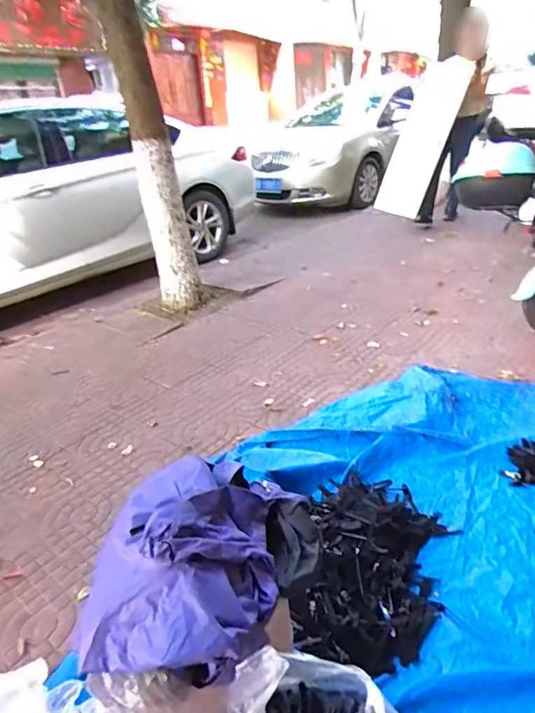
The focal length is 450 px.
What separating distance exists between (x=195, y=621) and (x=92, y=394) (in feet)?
5.479

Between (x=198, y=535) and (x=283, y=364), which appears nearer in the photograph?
(x=198, y=535)

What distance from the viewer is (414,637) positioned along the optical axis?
3.038 ft

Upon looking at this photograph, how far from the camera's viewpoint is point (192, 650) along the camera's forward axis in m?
0.606

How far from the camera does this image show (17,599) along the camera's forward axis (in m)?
1.154

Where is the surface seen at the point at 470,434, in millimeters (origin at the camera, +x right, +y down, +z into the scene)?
(681, 261, 1518)

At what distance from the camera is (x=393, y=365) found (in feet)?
6.842

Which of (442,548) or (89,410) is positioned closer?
(442,548)

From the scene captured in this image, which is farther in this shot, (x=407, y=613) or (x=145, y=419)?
(x=145, y=419)

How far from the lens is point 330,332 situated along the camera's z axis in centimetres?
245.4

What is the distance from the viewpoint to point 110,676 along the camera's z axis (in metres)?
0.648

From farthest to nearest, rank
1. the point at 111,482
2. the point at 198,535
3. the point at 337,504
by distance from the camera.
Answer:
the point at 111,482, the point at 337,504, the point at 198,535

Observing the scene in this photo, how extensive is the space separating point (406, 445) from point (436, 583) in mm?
490

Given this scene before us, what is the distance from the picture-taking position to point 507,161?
1889 millimetres

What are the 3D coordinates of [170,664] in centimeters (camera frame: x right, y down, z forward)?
(-12.9, 40.8, 60.1)

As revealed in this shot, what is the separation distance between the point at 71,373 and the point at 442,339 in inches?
74.07

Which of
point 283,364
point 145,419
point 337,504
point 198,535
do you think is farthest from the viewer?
point 283,364

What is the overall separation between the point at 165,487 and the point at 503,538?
87.2 centimetres

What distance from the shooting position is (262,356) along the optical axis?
7.371 ft

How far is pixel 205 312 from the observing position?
2.894 m

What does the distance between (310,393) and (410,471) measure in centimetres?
61.0

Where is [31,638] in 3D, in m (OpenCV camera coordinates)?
(-0.546, 0.653, 1.050)

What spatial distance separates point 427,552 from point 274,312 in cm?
180.1
